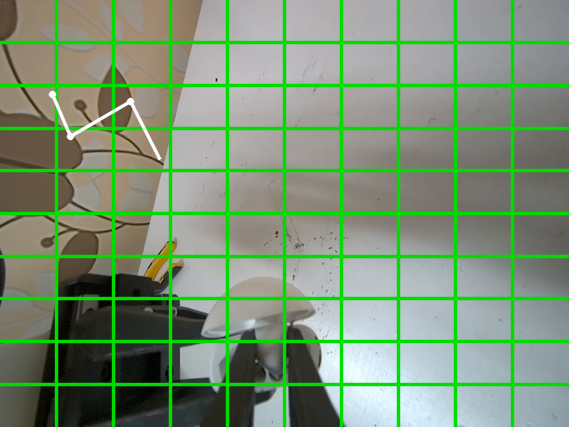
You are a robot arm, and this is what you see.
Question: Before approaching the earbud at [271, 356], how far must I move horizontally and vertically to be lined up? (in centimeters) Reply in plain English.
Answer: 0.1 cm right and 0.1 cm down, roughly.

